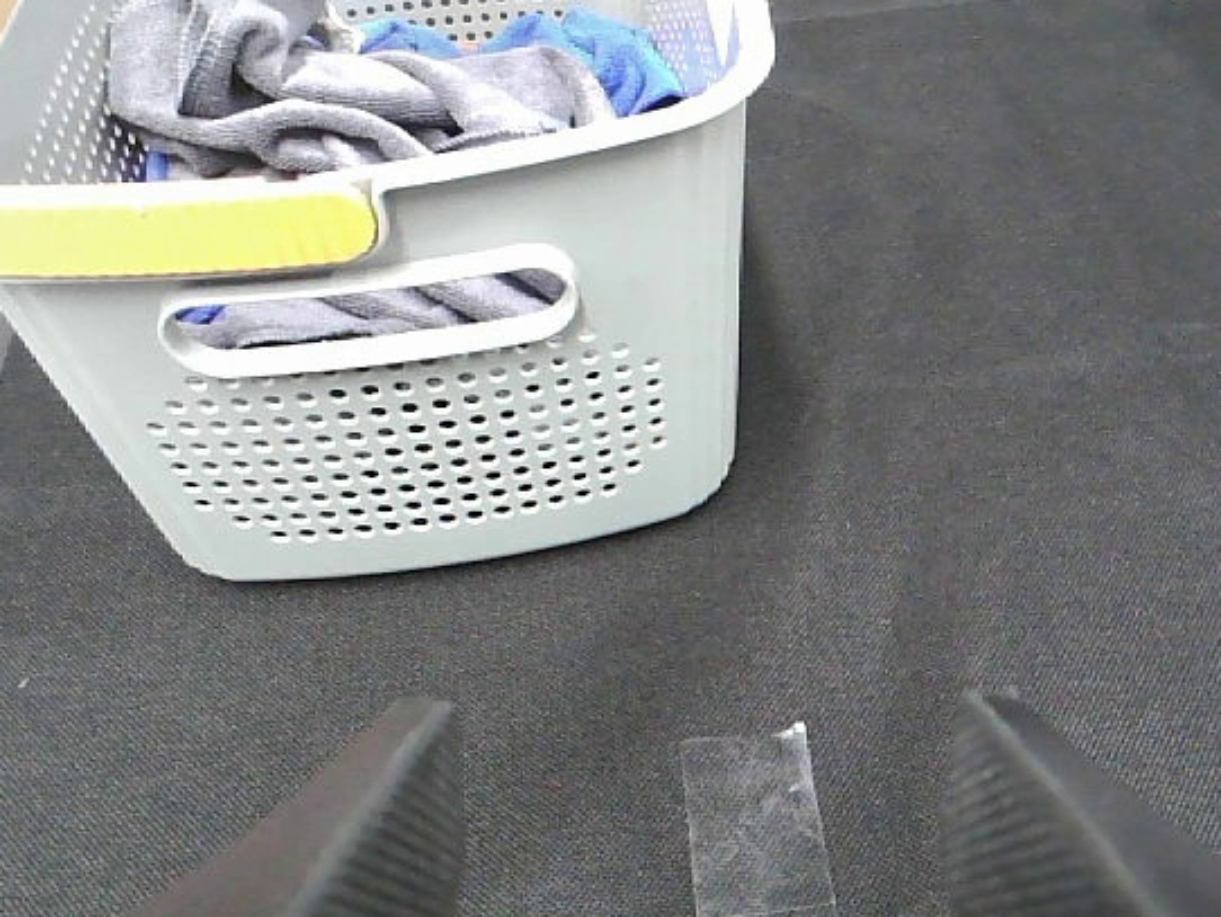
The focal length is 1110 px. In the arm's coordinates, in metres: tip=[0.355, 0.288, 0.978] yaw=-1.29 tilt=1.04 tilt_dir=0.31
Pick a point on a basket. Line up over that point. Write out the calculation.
Basket: pixel (564, 422)
Where the gripper would land: below the image
Error right in the image ≈ -0.052 m
Error up in the image ≈ 0.209 m
Image right, in the arm's axes = (cos(yaw), sin(yaw)) = (cos(-1.29), sin(-1.29)) = (0.277, -0.961)
Image up, in the arm's axes = (-sin(yaw), cos(yaw)) = (0.961, 0.277)
Move = error right × image right + error up × image up = -0.052 × (0.277, -0.961) + 0.209 × (0.961, 0.277) = (0.186, 0.108) m
Goal = tip + move = (0.355, 0.288) + (0.186, 0.108) = (0.541, 0.396) m
Length of the move = √(0.186² + 0.108²) = 0.215 m
Already lined up (within 0.02 m)? 0.215 ≥ 0.02, so no
